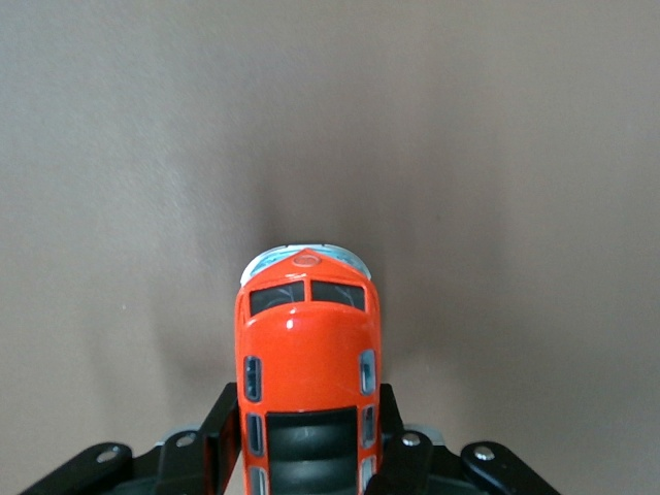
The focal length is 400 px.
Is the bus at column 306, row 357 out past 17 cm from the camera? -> No.
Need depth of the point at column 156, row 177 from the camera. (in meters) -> 0.150 m.
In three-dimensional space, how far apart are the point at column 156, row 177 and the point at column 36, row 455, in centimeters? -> 12.1 cm.
